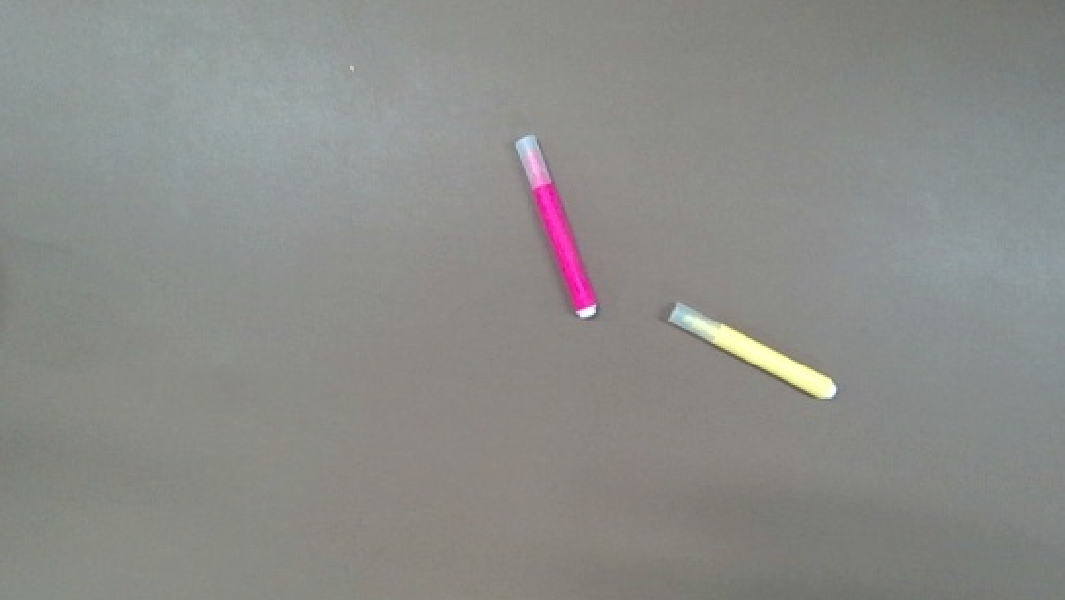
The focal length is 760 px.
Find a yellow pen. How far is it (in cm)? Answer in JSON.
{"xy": [684, 317], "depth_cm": 54.8}
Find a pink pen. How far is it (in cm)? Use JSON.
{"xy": [557, 229], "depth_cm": 53.3}
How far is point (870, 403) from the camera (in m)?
0.560
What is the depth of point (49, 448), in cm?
57.1
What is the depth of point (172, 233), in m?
0.547
